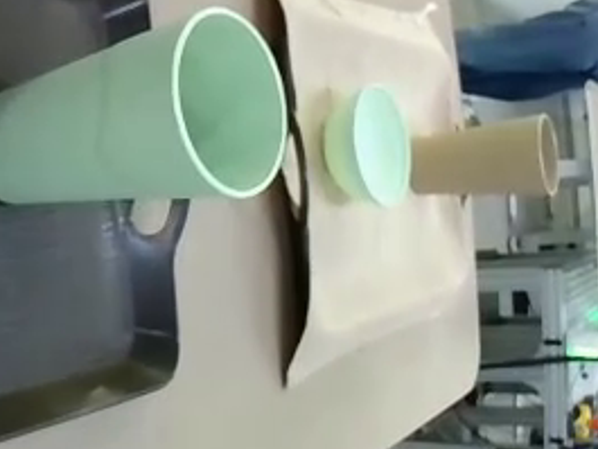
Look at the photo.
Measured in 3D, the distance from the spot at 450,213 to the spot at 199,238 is 0.449 m.
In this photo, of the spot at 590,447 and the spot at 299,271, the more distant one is the spot at 590,447.
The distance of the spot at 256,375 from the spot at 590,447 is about 2.107 m.
